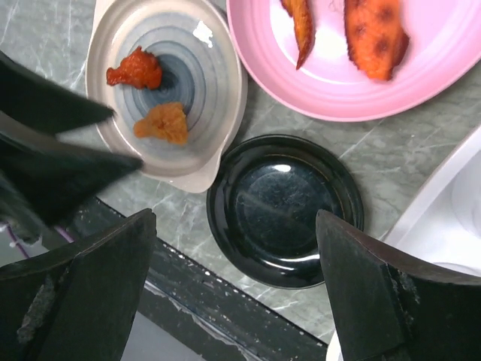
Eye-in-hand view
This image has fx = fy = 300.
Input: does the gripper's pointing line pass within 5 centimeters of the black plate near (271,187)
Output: No
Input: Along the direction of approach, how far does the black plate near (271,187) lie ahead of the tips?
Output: 9.5 centimeters
